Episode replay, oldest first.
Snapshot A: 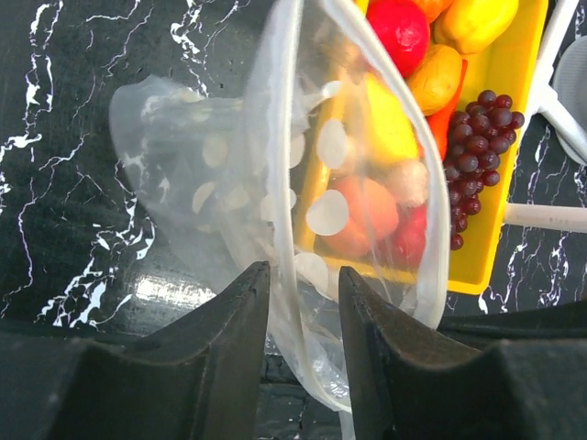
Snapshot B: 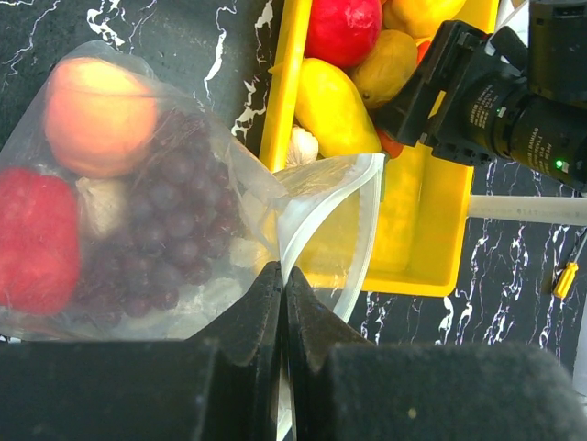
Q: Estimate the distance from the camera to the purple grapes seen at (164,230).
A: roughly 28.7 cm
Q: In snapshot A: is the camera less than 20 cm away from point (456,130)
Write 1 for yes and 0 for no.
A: 0
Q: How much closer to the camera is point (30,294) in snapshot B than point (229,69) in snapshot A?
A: 12.4 cm
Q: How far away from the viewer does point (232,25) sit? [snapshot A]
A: roughly 38.0 cm
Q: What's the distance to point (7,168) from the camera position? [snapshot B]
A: roughly 26.4 cm
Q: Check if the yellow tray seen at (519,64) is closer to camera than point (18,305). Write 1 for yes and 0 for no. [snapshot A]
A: 0
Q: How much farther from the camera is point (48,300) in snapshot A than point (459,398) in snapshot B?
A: 30.8 cm
